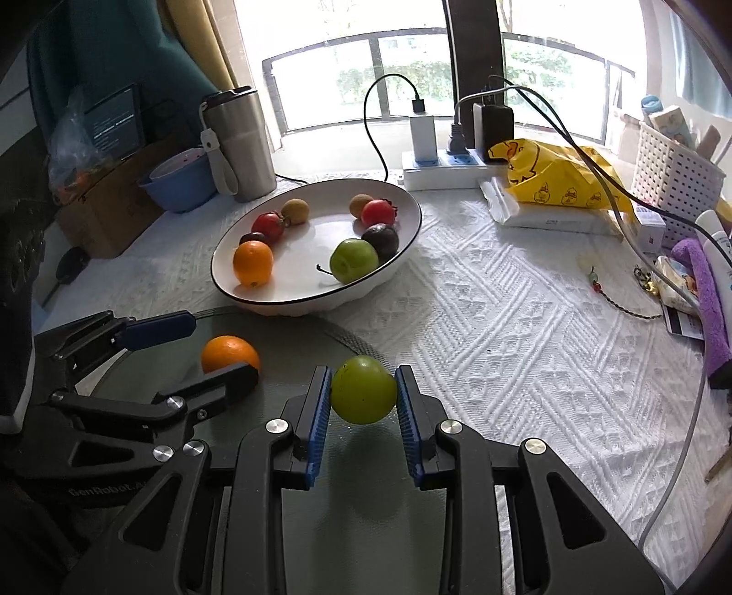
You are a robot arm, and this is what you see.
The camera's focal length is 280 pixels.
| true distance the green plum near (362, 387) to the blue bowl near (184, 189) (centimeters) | 41.6 |
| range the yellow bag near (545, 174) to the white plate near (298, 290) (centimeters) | 22.1 |
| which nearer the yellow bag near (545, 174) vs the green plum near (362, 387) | green plum |
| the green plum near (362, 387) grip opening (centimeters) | 2.8 |
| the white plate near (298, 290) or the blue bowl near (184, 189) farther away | blue bowl |
